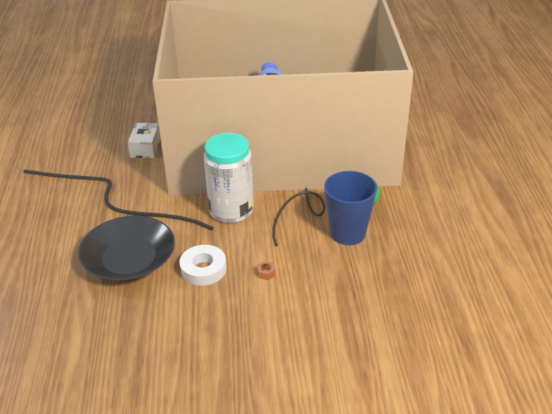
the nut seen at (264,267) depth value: 4 ft
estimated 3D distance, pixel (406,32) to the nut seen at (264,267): 3 ft
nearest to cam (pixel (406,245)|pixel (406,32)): Pixel (406,245)
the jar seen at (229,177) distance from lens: 4 ft
